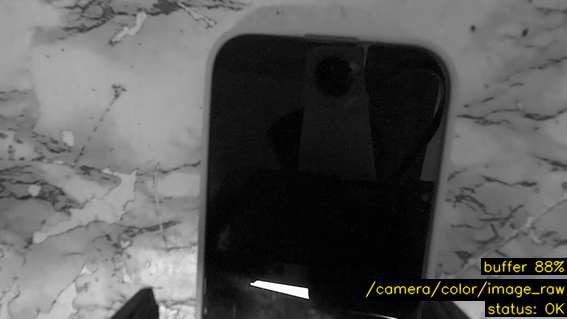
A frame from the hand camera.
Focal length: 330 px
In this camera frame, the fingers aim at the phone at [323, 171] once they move up.
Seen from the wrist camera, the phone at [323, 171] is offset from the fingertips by 1.1 centimetres right.
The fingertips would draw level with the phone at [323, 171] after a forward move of 2.1 centimetres.
